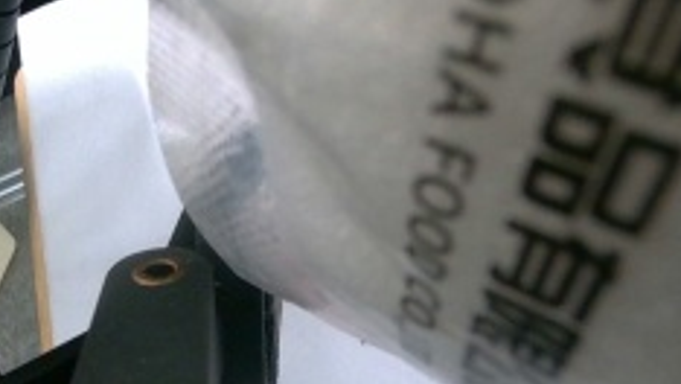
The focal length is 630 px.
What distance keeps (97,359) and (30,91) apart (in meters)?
0.299

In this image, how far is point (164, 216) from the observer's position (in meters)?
0.259

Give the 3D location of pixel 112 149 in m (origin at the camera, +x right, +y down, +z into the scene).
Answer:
(-0.106, -0.020, 0.288)

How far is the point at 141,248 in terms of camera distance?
9.96 inches

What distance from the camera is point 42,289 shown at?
252 mm

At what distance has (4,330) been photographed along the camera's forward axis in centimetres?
103.9

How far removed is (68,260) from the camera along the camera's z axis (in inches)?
10.13

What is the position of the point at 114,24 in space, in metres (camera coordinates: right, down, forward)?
(-0.125, -0.093, 0.340)

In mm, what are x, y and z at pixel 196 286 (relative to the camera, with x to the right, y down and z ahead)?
(-19, 12, 82)

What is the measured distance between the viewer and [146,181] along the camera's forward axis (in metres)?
0.272

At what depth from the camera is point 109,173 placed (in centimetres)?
28.0

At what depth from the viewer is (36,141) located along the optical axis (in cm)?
30.2

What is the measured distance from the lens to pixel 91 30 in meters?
0.342
